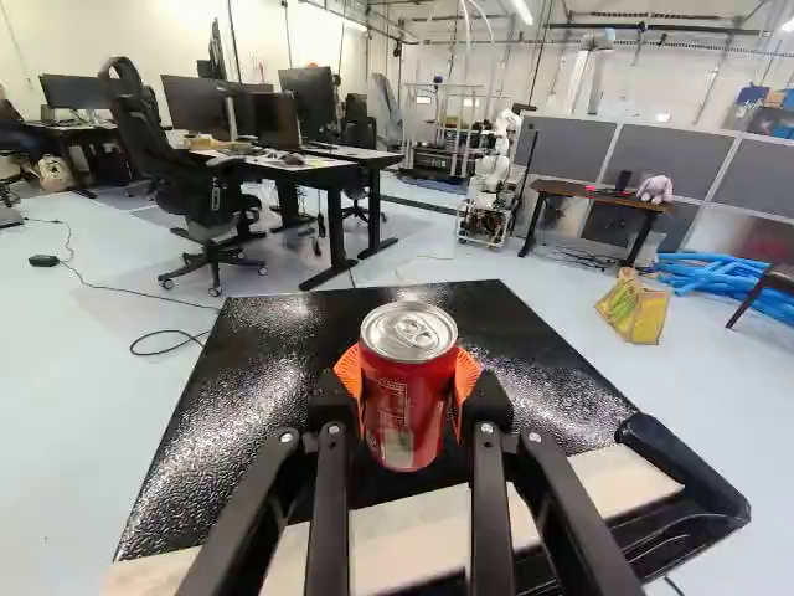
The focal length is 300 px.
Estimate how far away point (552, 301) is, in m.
2.180
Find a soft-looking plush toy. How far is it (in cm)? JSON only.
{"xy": [658, 186], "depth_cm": 225.9}
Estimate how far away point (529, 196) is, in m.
2.905
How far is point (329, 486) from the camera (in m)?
0.104
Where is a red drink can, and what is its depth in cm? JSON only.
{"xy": [410, 338], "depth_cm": 16.2}
